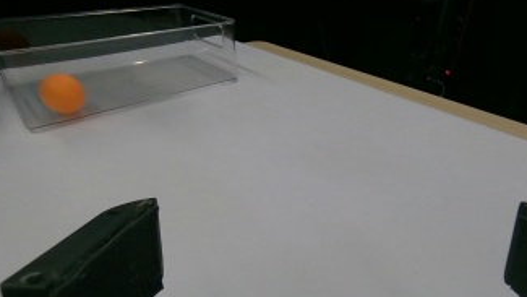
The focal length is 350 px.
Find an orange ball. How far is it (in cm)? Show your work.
Location: (60, 90)
Edges: (62, 73), (62, 112)
Size in the image = 112 - 73 = 39 px
Actual size ~ 4.0 cm
Depth = focal length * actual size / size in the image = 350 * 4.0 / 39 = 35.9 cm
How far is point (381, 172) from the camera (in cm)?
31.3
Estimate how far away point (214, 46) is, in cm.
44.7
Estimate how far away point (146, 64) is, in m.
0.401
